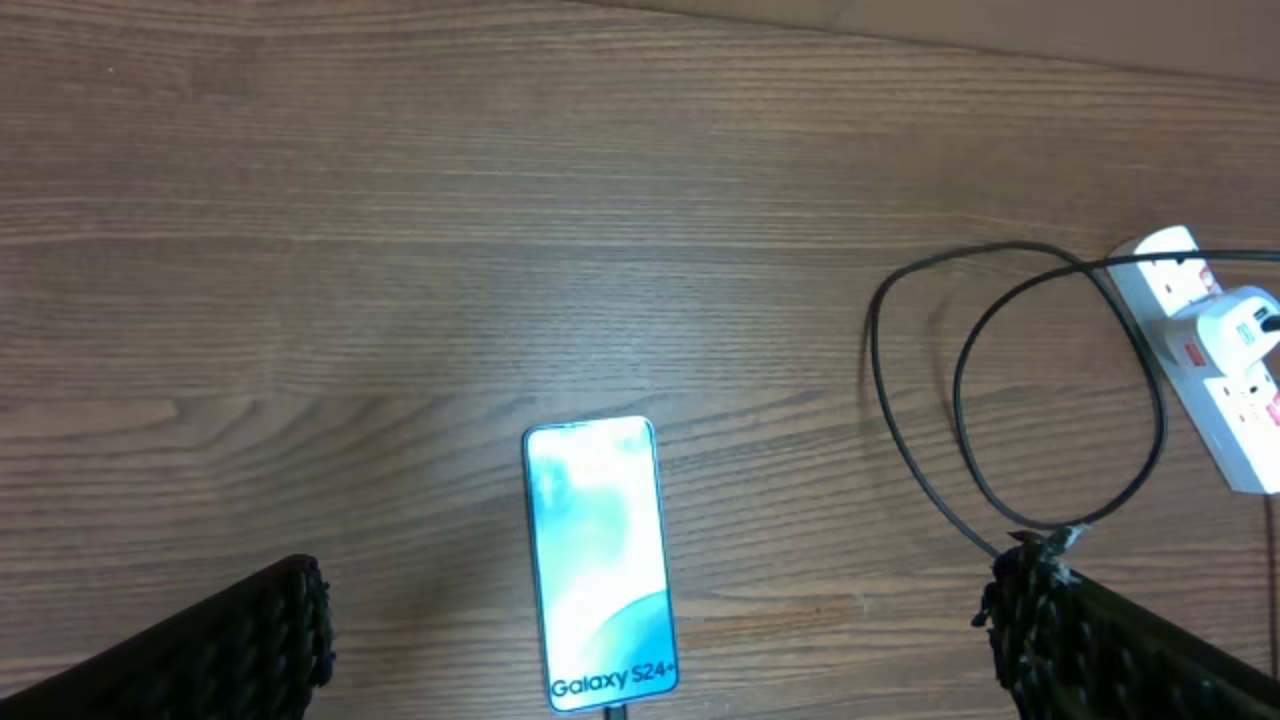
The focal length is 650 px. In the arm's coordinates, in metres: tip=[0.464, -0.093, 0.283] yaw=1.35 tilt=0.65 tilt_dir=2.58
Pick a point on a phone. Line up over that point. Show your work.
Phone: pixel (597, 561)
Spot straight below the gripper: (515, 493)
Error right in the image ~ 0.045 m
Error up in the image ~ -0.038 m
Image right, in the arm's axes = (cos(yaw), sin(yaw)) = (cos(1.35), sin(1.35)) = (0.219, 0.976)
Image up, in the arm's axes = (-sin(yaw), cos(yaw)) = (-0.976, 0.219)
Move = error right * image right + error up * image up = 0.045 * (0.219, 0.976) + (-0.038) * (-0.976, 0.219) = (0.047, 0.036) m
New position = tip + move = (0.464, -0.093) + (0.047, 0.036) = (0.511, -0.057) m
Length of the move = sqrt(0.047**2 + 0.036**2) = 0.059 m
Already lined up (within 0.02 m)? 0.059 >= 0.02, so no
